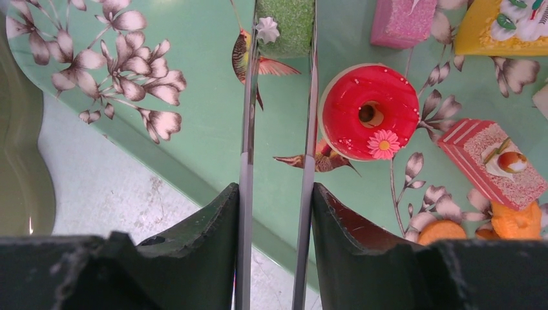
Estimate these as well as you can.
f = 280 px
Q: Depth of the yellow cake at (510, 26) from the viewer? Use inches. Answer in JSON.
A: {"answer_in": 6.6}
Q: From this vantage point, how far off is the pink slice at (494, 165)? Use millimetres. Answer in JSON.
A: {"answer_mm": 182}
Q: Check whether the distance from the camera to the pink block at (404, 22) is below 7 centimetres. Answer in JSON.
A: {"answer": false}
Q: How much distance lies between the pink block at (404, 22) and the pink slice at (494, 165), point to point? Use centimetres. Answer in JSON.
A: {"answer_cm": 11.1}
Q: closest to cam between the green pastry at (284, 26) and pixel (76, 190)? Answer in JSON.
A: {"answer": "green pastry at (284, 26)"}
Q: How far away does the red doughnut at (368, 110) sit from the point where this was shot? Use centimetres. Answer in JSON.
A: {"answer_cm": 20.3}
